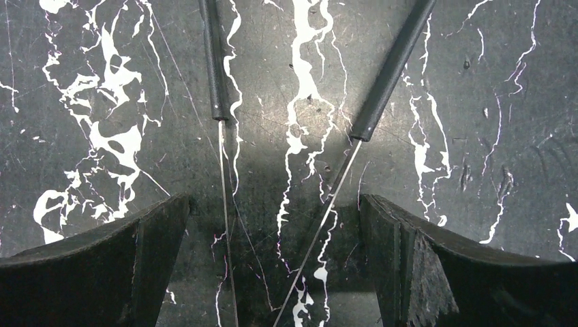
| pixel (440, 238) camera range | 3 inches |
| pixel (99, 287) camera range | 3 inches |
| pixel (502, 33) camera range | 6 inches |
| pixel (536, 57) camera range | 6 inches |
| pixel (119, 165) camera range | 6 inches |
